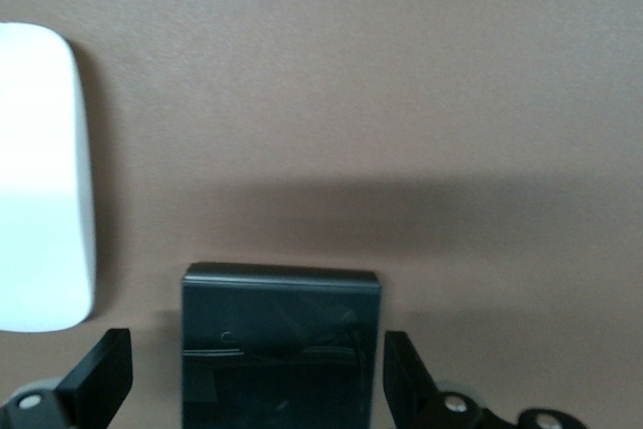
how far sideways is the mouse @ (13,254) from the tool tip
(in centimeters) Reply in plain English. Laterally, the mouse @ (13,254) lies away from the gripper tips by 8.7 centimeters left.
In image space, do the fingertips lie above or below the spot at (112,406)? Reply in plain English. The fingertips appear above the spot at (112,406) in the photo.
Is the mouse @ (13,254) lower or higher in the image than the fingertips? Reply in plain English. The mouse @ (13,254) is higher in the image.
